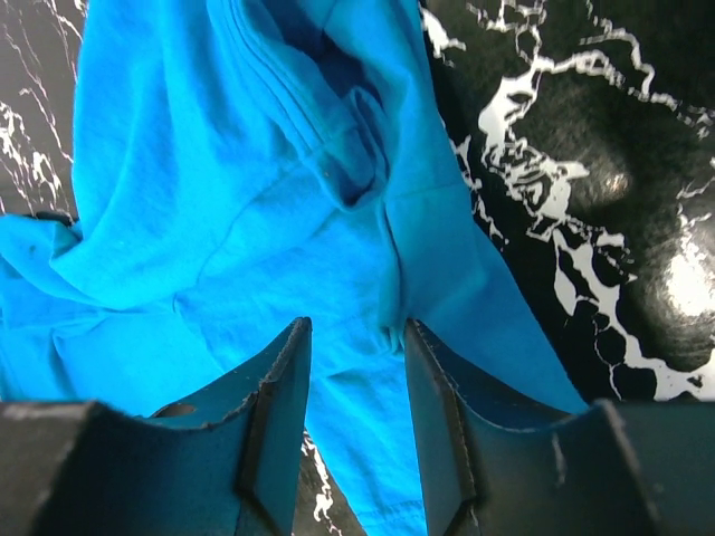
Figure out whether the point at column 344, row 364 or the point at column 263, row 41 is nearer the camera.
point at column 263, row 41
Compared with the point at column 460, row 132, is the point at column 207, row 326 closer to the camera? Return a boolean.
False
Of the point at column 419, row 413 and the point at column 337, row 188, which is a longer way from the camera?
point at column 337, row 188
